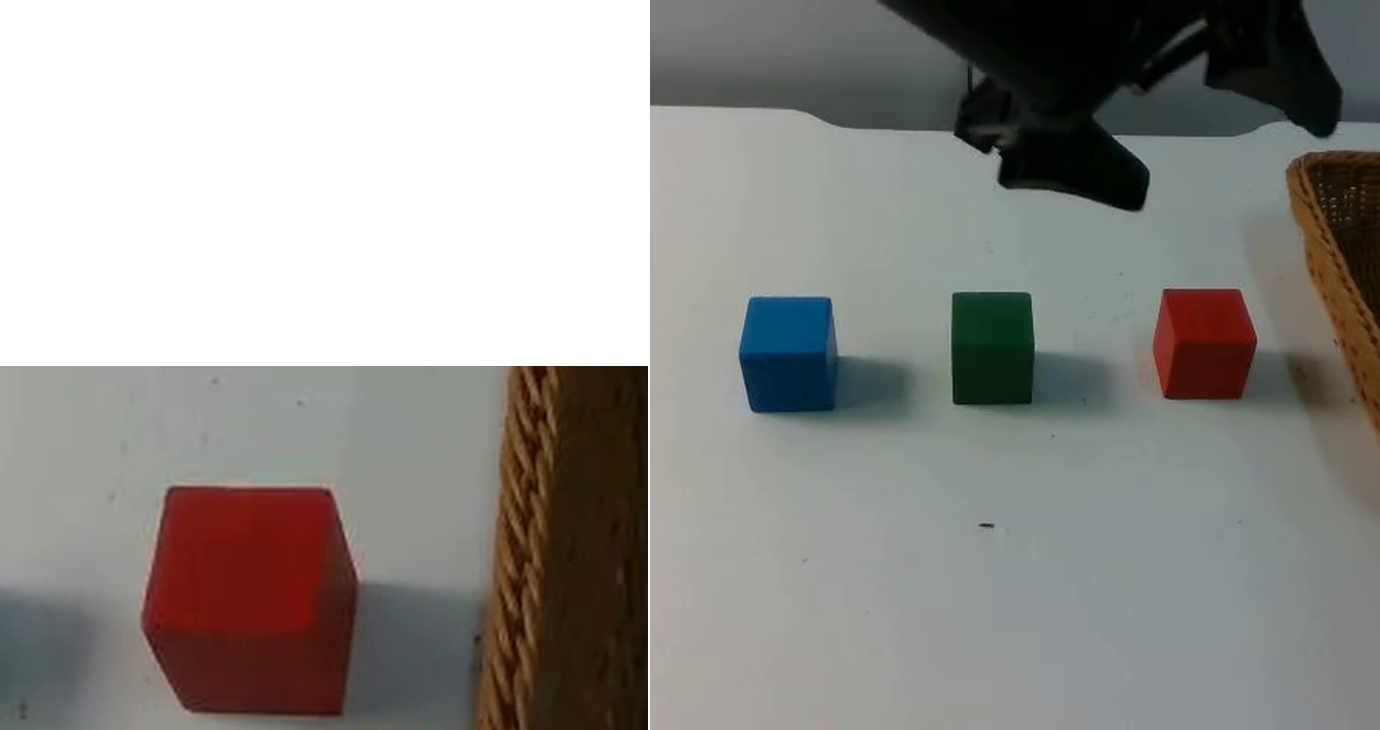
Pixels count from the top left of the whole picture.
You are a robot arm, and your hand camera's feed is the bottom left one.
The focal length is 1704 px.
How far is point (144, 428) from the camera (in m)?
0.579
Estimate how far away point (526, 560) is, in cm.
46.0
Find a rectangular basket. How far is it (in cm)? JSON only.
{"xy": [526, 661], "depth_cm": 44.4}
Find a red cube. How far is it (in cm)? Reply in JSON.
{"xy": [250, 602], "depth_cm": 47.5}
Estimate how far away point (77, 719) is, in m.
0.523
